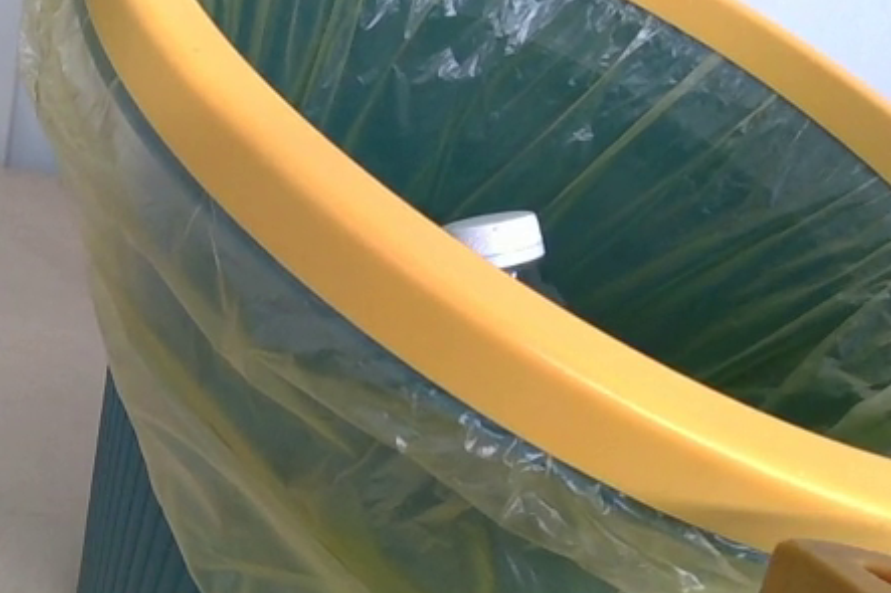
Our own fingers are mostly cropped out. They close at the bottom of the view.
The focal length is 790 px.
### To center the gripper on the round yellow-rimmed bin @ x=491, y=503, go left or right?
right

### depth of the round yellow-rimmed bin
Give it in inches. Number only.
4.4

